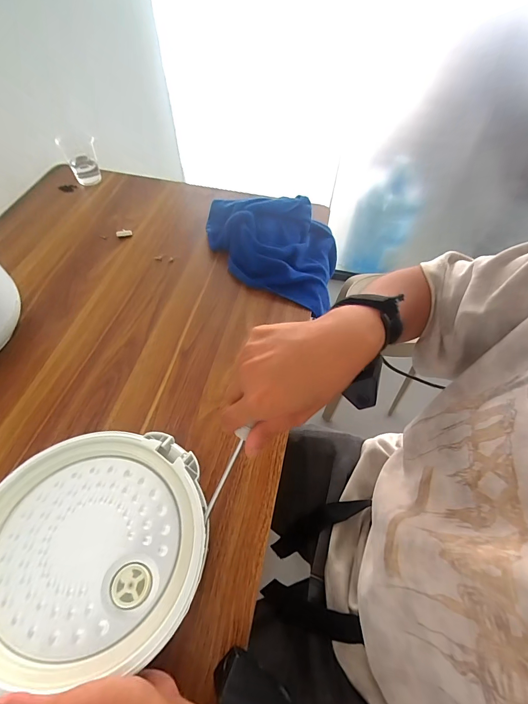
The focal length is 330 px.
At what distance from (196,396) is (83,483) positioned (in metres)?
0.159

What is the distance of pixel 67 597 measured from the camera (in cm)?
25.7

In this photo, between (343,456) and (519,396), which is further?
(343,456)

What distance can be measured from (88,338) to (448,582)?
0.493 metres

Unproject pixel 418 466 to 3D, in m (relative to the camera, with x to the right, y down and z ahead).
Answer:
(0.162, 0.121, 0.333)

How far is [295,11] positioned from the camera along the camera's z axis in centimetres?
60.5

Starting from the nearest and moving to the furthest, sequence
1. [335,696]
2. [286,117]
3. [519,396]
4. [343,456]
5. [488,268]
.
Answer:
[519,396] → [488,268] → [335,696] → [343,456] → [286,117]

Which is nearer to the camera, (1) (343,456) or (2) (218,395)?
(2) (218,395)

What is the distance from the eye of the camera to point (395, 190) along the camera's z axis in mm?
1265

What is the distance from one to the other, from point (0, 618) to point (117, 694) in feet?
0.378

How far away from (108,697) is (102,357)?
359 mm

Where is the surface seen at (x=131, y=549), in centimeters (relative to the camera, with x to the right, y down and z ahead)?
(-11.9, 17.9, 28.2)

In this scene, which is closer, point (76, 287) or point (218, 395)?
point (218, 395)

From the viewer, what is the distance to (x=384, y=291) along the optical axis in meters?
0.959

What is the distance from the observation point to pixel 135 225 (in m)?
0.640

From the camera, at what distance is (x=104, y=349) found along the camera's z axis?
46.4 centimetres

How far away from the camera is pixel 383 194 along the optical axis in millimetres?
1287

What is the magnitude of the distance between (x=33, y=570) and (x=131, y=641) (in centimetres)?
10.5

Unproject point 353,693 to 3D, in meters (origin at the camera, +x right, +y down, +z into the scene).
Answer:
(0.101, 0.391, 0.344)

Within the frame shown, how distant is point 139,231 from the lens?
0.611 metres

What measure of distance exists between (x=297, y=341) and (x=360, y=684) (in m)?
0.402

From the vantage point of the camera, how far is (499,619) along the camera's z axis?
0.184 m

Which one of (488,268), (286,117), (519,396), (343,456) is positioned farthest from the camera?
(286,117)
